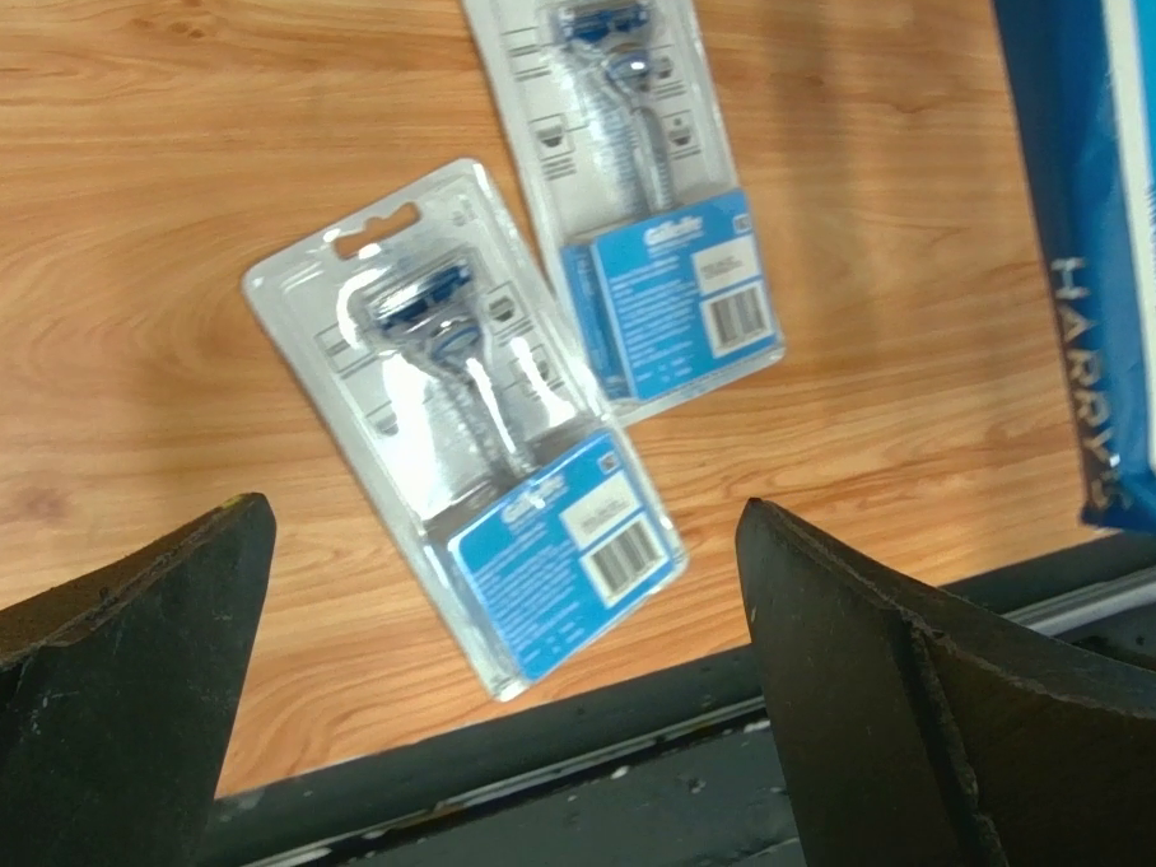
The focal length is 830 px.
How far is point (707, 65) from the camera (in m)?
0.362
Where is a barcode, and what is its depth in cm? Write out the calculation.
Pixel: (620, 563)
Opposite edges: (594, 585), (655, 538)
Apparent span = sqrt((655 - 594)^2 + (585 - 538)^2) = 77 px
Physical span ≈ 3.2 cm
Distance from the camera = focal length * physical span / apparent span = 830 * 3.2 / 77 = 34.5 cm
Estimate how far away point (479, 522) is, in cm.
30.6
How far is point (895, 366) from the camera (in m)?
0.416
